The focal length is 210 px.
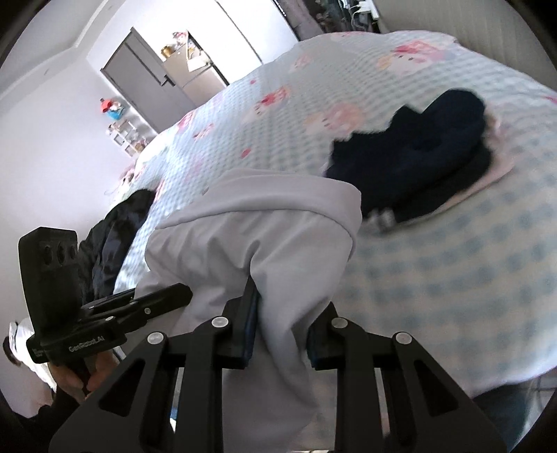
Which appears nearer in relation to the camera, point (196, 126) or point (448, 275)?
point (448, 275)

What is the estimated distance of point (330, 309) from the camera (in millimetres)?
86

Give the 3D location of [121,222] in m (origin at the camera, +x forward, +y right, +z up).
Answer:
(0.657, -0.589, 0.028)

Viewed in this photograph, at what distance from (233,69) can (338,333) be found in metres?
2.259

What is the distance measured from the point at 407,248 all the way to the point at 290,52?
1113 mm

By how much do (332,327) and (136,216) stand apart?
0.822 metres

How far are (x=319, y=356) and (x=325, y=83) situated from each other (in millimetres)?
703

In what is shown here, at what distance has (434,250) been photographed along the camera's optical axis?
0.575ft

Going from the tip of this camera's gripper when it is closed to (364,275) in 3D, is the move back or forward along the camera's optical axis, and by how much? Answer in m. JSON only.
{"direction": "forward", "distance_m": 0.083}

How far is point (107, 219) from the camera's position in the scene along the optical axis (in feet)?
2.163

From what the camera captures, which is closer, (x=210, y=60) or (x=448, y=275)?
(x=448, y=275)

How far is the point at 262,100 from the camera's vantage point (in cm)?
72.8

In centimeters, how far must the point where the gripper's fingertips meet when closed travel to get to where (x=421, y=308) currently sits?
13.7

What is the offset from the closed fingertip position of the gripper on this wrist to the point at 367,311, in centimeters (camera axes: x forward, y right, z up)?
(5.6, 8.5, -4.2)

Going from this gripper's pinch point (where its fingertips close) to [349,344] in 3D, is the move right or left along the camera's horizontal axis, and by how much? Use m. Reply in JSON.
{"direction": "right", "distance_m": 0.024}

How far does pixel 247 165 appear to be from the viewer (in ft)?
1.609

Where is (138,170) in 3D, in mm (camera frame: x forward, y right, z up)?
(1364, -1078, 455)

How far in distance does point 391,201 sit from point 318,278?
17.5 centimetres

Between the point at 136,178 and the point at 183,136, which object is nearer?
the point at 183,136

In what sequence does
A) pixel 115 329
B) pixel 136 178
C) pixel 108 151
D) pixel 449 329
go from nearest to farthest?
1. pixel 115 329
2. pixel 449 329
3. pixel 136 178
4. pixel 108 151

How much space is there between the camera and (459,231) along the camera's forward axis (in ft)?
0.508

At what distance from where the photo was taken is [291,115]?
0.538 meters

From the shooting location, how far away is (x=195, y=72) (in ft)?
5.600

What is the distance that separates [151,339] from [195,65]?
2416 millimetres

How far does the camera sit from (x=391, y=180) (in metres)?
0.214

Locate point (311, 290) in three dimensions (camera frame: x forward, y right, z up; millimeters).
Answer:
(84, 13, -25)

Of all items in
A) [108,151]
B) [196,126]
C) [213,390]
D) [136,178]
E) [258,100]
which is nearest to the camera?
[213,390]
